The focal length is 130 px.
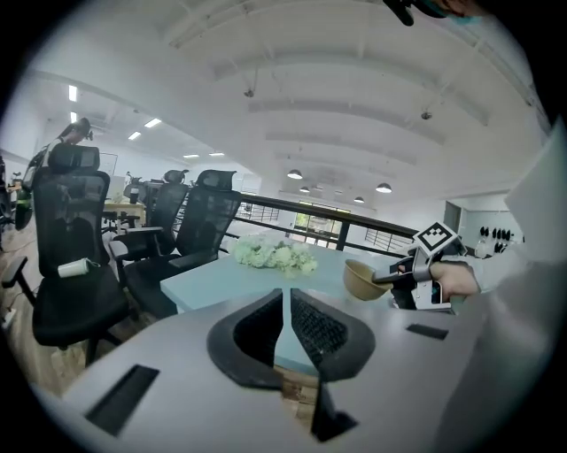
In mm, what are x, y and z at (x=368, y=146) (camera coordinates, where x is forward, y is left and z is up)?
(3471, -2702, 2495)

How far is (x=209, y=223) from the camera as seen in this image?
82.7 centimetres

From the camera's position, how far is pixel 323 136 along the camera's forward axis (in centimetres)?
375.9

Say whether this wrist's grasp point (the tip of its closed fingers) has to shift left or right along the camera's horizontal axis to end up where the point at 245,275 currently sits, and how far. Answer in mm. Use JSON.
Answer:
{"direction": "left", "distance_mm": 111}

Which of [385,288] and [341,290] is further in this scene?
[341,290]

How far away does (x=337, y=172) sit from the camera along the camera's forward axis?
540.2 cm

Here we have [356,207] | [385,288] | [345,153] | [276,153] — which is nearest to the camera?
[385,288]

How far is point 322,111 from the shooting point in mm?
2779

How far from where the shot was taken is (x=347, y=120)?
281.4 cm

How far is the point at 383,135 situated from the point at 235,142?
4.352 m

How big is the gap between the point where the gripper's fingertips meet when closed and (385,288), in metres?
0.224

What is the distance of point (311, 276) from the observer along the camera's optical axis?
0.412m

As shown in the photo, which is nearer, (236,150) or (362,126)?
(362,126)

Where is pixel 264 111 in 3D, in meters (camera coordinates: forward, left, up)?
(3.129, 0.563, 3.271)

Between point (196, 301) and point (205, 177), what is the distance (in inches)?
37.50

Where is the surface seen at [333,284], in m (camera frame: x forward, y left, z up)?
(0.381, -0.154, -0.187)

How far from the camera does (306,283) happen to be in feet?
1.186

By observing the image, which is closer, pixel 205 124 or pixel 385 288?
pixel 385 288

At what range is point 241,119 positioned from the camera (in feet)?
10.151

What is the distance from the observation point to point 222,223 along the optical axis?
80.4cm

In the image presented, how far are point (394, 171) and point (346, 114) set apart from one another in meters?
3.085

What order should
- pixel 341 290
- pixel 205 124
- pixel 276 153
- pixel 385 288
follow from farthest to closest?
pixel 276 153 → pixel 205 124 → pixel 341 290 → pixel 385 288

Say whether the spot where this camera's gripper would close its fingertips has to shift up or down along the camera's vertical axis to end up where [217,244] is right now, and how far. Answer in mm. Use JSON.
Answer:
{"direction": "down", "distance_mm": 76}

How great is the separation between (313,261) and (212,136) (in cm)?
390.3

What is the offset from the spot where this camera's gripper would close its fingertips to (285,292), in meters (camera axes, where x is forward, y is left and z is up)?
(0.191, 0.004, -0.111)

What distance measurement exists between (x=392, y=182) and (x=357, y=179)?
1.505 metres

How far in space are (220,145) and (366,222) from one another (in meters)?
4.052
